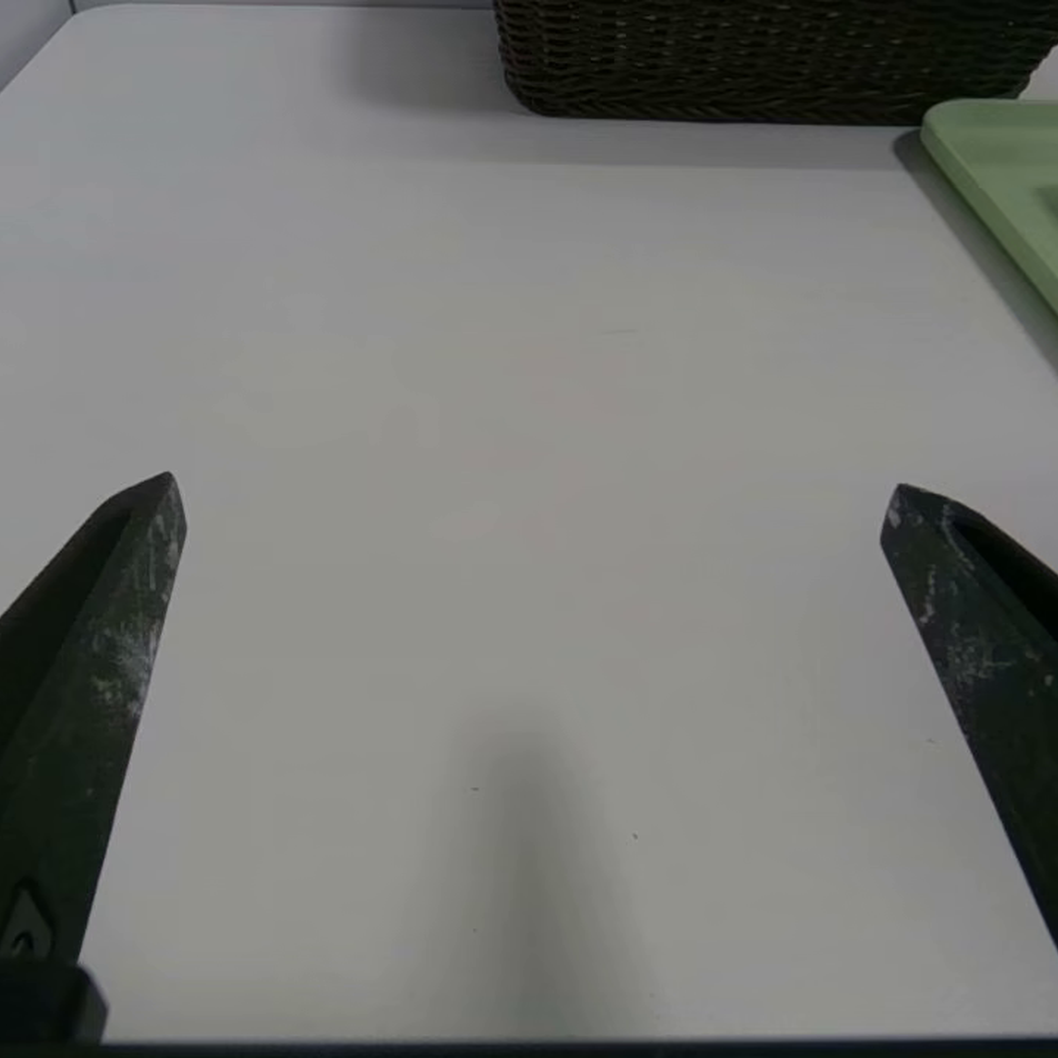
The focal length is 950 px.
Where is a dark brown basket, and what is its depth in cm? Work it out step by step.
Position in the image: (679, 60)
Endpoints: (503, 62), (1039, 62)
Size in pixels = 1039 - 503 = 536 px
Actual size ≈ 23.3 cm
Depth = focal length * actual size / size in pixels = 950 * 23.3 / 536 = 41.3 cm
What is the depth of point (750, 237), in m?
0.357
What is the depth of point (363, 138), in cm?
41.6
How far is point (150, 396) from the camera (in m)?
0.284
